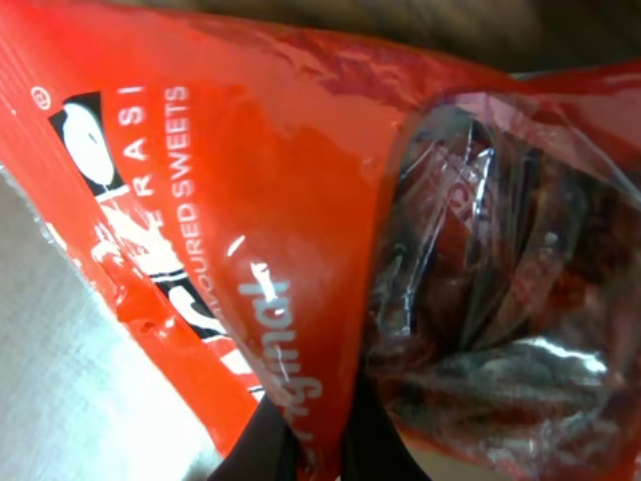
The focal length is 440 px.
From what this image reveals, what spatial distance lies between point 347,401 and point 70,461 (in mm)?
113

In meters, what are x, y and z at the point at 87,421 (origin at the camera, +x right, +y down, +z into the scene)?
(-0.071, 0.055, 0.130)

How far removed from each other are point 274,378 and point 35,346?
9.6 cm

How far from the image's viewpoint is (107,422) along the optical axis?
130 mm

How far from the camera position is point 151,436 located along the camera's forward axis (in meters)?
0.129

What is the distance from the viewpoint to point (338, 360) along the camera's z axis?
6.9 centimetres

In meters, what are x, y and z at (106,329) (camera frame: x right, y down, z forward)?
(-0.062, 0.026, 0.124)

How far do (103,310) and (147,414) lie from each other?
3.4 cm

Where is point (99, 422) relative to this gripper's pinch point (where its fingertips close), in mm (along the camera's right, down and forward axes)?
(-65, 21, 35)

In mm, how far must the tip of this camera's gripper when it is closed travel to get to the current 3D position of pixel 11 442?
107

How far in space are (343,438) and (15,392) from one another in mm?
115

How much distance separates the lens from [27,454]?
134mm

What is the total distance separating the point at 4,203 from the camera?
0.120 metres

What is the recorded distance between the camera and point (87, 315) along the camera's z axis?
0.406 ft

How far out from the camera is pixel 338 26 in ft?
0.345

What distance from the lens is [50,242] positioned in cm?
12.0

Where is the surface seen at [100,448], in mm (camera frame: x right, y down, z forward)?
(-68, 64, 131)

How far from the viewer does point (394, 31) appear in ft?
0.343

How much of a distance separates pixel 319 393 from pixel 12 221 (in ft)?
0.344

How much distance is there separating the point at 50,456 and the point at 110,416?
2.6cm
